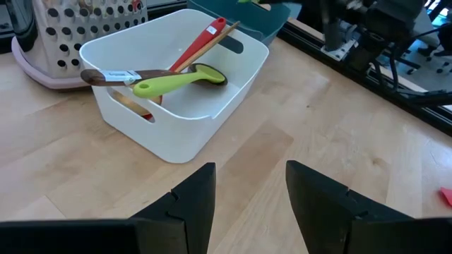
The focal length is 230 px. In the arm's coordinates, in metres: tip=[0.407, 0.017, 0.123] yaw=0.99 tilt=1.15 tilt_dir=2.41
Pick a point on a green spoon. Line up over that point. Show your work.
Green spoon: pixel (156, 87)
Going straight down, the gripper lands at: (193, 251)
Offset right in the image ≈ -0.060 m
Offset up in the image ≈ 0.095 m
Image right, in the arm's axes = (cos(yaw), sin(yaw)) = (cos(0.99), sin(0.99)) = (0.549, 0.836)
Image up, in the arm's axes = (-sin(yaw), cos(yaw)) = (-0.836, 0.549)
Move = offset right × image right + offset up × image up = -0.060 × (0.549, 0.836) + 0.095 × (-0.836, 0.549) = (-0.112, 0.002) m
Target = tip + move = (0.407, 0.017) + (-0.112, 0.002) = (0.295, 0.019) m
Length of the move = √((-0.112)² + 0.002²) = 0.112 m
Lined up to begin with (within 0.02 m)? 0.112 ≥ 0.02, so no
